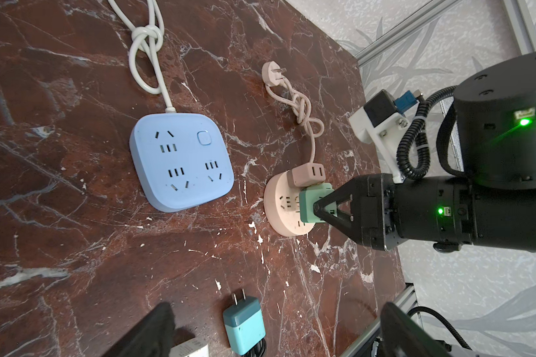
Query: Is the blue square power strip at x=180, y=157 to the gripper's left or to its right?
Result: left
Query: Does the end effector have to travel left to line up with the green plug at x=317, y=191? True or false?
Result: false
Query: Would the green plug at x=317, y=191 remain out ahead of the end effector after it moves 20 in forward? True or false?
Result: false
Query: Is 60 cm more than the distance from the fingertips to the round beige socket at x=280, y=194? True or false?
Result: true
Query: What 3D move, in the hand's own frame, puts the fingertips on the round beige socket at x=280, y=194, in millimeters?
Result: 4 to the right / 65 down / 235 forward
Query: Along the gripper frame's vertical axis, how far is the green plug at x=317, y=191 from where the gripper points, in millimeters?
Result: 51 down
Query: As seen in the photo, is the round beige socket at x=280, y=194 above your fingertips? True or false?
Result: true
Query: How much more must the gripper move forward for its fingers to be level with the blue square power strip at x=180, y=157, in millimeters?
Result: 168
